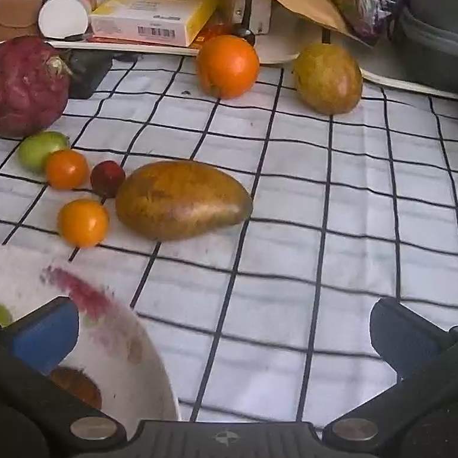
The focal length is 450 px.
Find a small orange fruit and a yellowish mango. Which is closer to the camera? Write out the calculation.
Small orange fruit: pixel (83, 222), depth ≈ 24.6 cm
Yellowish mango: pixel (328, 79), depth ≈ 32.6 cm
Comparison: 24.6 < 32.6
Closer: small orange fruit
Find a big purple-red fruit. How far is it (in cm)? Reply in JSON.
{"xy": [22, 87], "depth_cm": 29.0}
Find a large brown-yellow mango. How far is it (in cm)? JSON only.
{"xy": [182, 200], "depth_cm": 24.1}
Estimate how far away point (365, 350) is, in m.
0.209
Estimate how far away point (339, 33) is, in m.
0.429
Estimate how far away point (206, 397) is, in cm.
19.3
